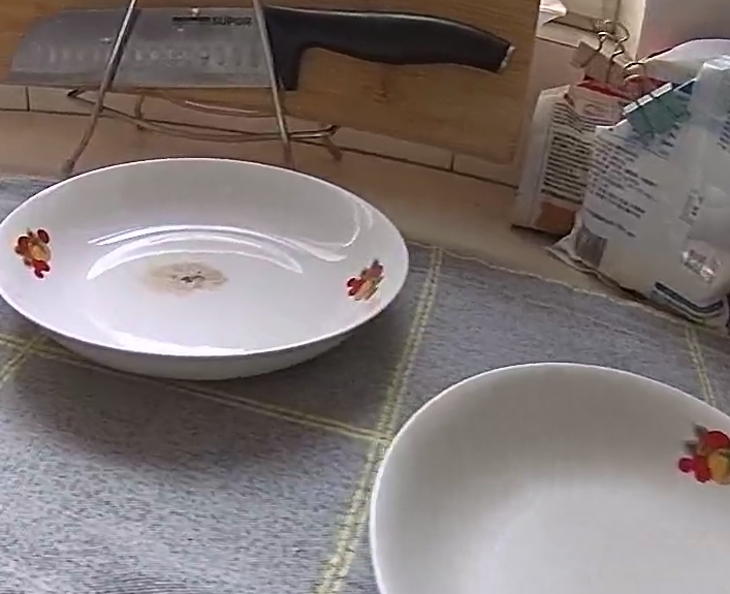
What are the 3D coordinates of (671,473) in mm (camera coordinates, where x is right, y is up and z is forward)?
(119, -59, 271)

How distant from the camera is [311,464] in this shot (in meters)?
0.261

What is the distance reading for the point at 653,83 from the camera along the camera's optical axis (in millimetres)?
427

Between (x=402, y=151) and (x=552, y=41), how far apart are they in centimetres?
13.1

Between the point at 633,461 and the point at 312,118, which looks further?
the point at 312,118

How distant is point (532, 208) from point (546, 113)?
0.189ft

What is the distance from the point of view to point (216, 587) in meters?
0.206

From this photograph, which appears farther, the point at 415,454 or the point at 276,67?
the point at 276,67

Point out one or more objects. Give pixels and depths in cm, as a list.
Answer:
- grey checked cloth (92, 538): 21.6 cm

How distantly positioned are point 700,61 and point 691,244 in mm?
118

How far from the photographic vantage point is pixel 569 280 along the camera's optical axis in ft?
1.367

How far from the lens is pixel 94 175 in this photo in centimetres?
37.0

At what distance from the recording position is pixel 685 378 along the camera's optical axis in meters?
0.350

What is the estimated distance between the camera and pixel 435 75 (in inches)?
15.87

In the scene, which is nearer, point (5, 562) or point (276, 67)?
point (5, 562)

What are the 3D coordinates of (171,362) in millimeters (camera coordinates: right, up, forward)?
(-65, -22, 254)

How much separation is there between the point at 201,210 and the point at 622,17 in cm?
35.5

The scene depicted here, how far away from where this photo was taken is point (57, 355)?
29.2 centimetres
